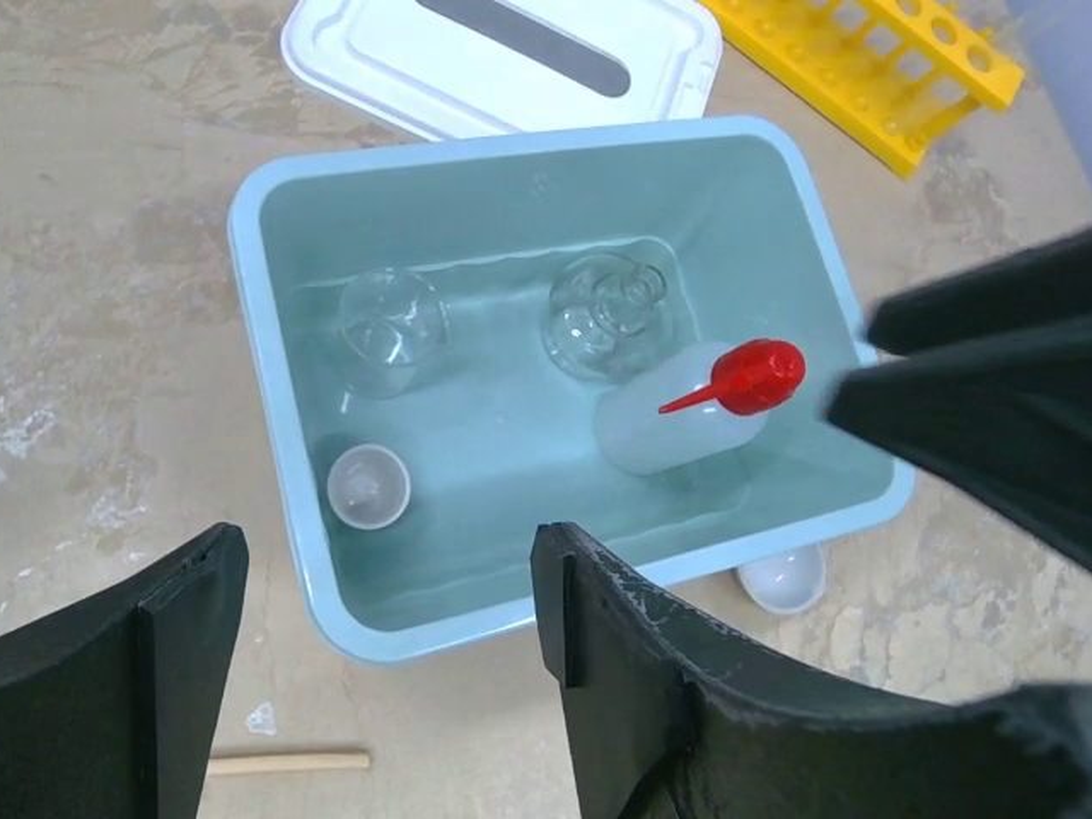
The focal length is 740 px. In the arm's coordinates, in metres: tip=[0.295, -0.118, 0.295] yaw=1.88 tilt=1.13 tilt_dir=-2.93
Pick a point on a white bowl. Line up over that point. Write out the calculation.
White bowl: pixel (785, 579)
Spot straight below the gripper: (341, 583)
Gap right in the picture ≈ 0.291 m
Gap up in the picture ≈ 0.017 m
Picture right, in the arm's axes = (cos(yaw), sin(yaw)) = (cos(1.88), sin(1.88)) = (-0.304, 0.953)
Picture up, in the arm's axes = (-sin(yaw), cos(yaw)) = (-0.953, -0.304)
Move = gap right × picture right + gap up × picture up = 0.291 × (-0.304, 0.953) + 0.017 × (-0.953, -0.304) = (-0.105, 0.272) m
New position = tip + move = (0.295, -0.118) + (-0.105, 0.272) = (0.190, 0.154) m
Length of the move = √((-0.105)² + 0.272²) = 0.292 m
Lined up to begin with (within 0.02 m)? 0.292 ≥ 0.02, so no
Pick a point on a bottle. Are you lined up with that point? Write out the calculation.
Bottle: pixel (604, 328)
Spot straight below the gripper: (341, 583)
Gap right in the picture ≈ 0.153 m
Gap up in the picture ≈ 0.154 m
Picture right, in the arm's axes = (cos(yaw), sin(yaw)) = (cos(1.88), sin(1.88)) = (-0.304, 0.953)
Picture up, in the arm's axes = (-sin(yaw), cos(yaw)) = (-0.953, -0.304)
Move = gap right × picture right + gap up × picture up = 0.153 × (-0.304, 0.953) + 0.154 × (-0.953, -0.304) = (-0.193, 0.099) m
New position = tip + move = (0.295, -0.118) + (-0.193, 0.099) = (0.102, -0.019) m
Length of the move = √((-0.193)² + 0.099²) = 0.217 m
Lined up (within 0.02 m)? 0.217 ≥ 0.02, so no
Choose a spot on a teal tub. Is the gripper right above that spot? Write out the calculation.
Teal tub: pixel (478, 212)
Spot straight below the gripper: (341, 583)
Gap right in the picture ≈ 0.066 m
Gap up in the picture ≈ 0.193 m
Picture right, in the arm's axes = (cos(yaw), sin(yaw)) = (cos(1.88), sin(1.88)) = (-0.304, 0.953)
Picture up, in the arm's axes = (-sin(yaw), cos(yaw)) = (-0.953, -0.304)
Move = gap right × picture right + gap up × picture up = 0.066 × (-0.304, 0.953) + 0.193 × (-0.953, -0.304) = (-0.204, 0.004) m
New position = tip + move = (0.295, -0.118) + (-0.204, 0.004) = (0.091, -0.114) m
Length of the move = √((-0.204)² + 0.004²) = 0.204 m
Lined up (within 0.02 m)? 0.204 ≥ 0.02, so no
